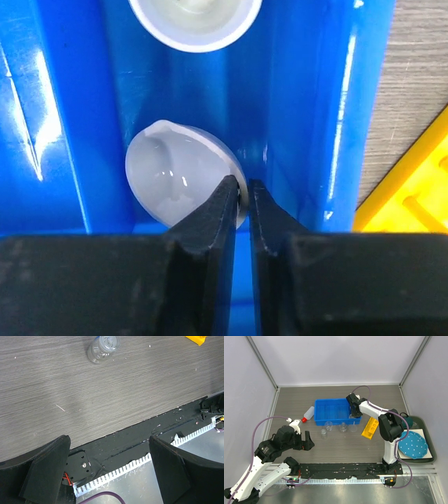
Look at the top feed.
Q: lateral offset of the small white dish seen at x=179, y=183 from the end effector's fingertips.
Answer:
Just about 3.1 cm left.
